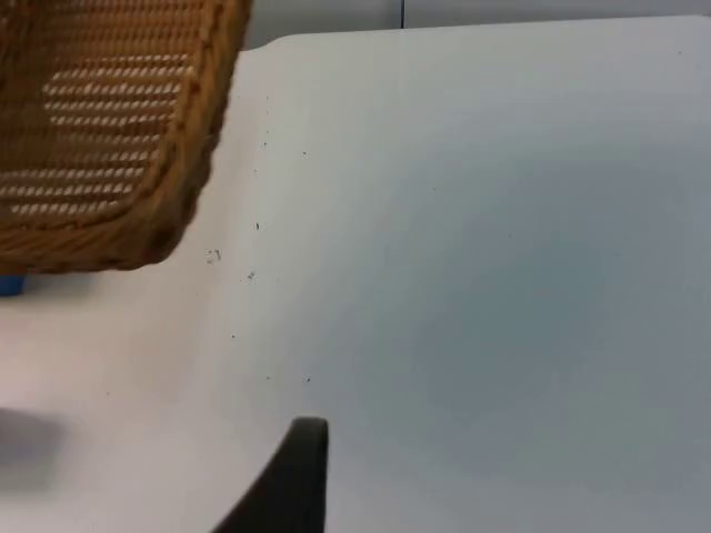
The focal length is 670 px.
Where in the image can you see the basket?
(112, 133)

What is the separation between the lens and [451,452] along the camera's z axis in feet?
1.365

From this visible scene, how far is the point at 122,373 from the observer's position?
1.514 ft

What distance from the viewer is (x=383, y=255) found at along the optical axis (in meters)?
0.527

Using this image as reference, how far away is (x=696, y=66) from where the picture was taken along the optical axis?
684 mm

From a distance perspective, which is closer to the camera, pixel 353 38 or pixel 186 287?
pixel 186 287

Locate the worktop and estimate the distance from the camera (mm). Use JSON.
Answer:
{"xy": [478, 245], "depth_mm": 530}

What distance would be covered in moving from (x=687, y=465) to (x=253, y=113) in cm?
47.3

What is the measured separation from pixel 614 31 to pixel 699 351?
0.420 meters

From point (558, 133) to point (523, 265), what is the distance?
0.564 ft

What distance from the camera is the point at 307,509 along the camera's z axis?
3.20 inches

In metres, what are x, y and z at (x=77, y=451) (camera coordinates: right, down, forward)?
(-0.172, 0.103, 0.425)

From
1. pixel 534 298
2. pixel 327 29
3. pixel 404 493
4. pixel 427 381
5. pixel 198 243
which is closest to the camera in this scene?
pixel 404 493

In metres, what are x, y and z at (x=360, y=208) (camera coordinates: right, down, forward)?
(0.005, -0.065, 0.563)

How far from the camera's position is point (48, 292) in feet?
1.679

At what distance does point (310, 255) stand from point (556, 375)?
20.3 cm

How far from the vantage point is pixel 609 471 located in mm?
406

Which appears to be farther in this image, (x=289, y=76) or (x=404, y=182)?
(x=289, y=76)

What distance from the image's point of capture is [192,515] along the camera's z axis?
0.395 m
